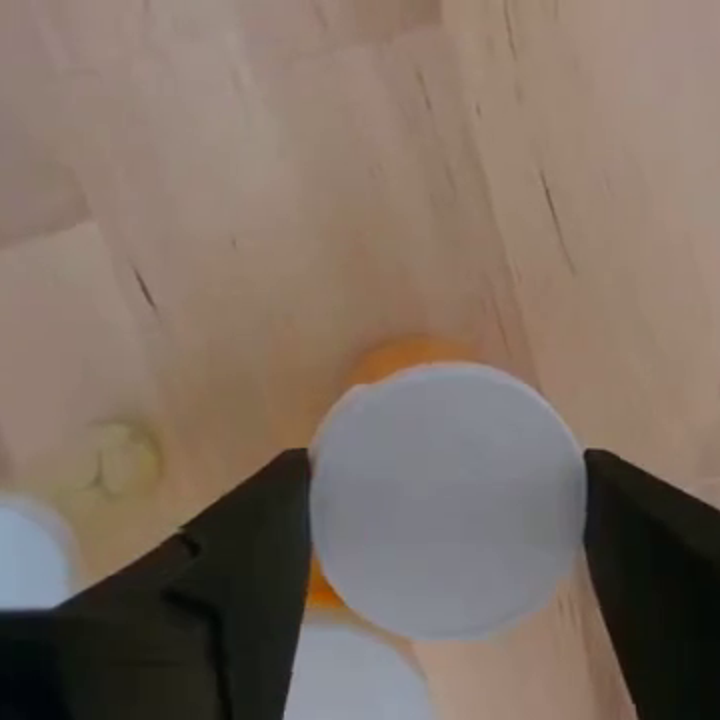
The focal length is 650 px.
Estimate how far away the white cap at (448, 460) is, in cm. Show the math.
Actual size ≈ 4.4 cm
Edge pixels: (448, 365), (448, 637)
Apparent size = 637 - 365 = 272 px
Depth = focal length × actual size / apparent size = 650 × 4.4 / 272 = 10.5 cm
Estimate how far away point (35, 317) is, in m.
0.16
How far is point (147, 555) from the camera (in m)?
0.07
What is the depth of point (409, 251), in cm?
16.0
